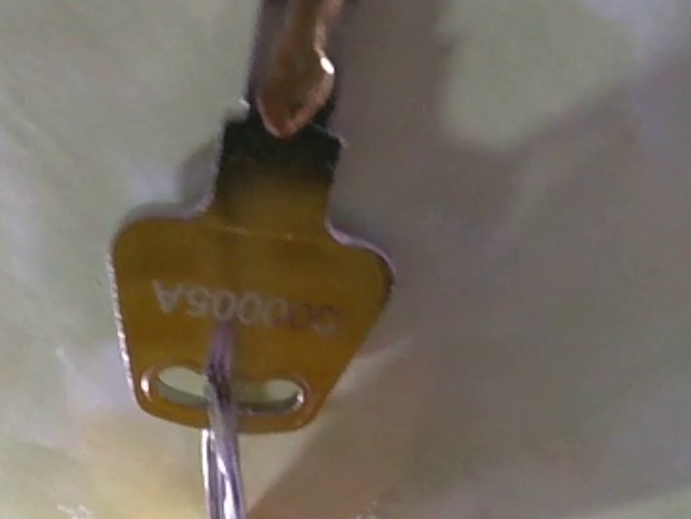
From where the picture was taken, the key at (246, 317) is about 0.068 m away.
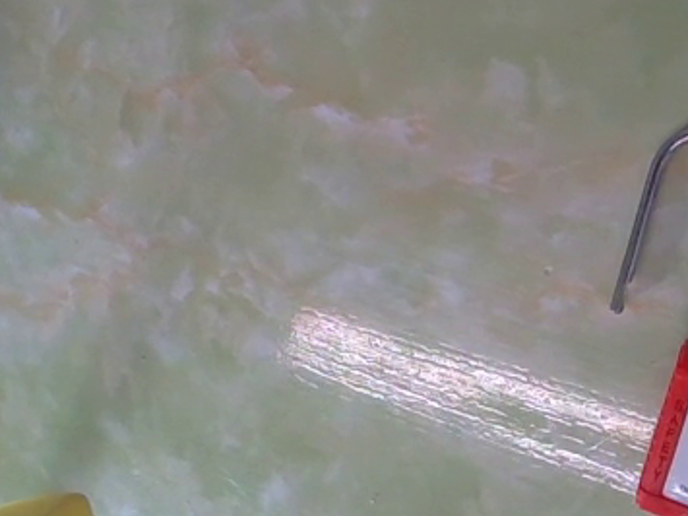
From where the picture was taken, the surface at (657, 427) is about 0.197 m away.
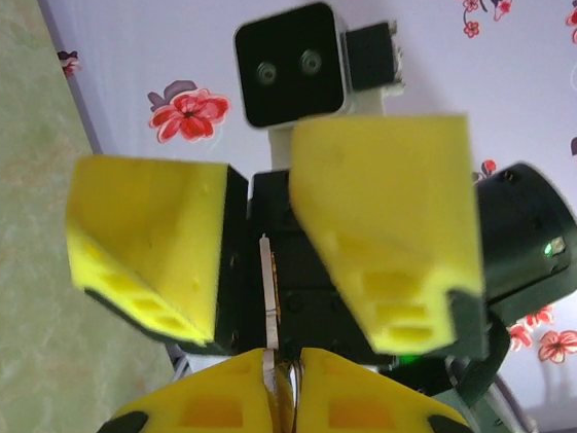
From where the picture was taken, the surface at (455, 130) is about 0.071 m away.
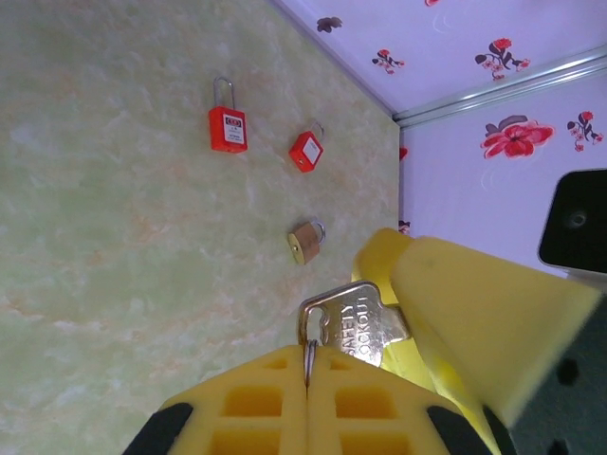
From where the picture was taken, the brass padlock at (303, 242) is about 0.501 m away.
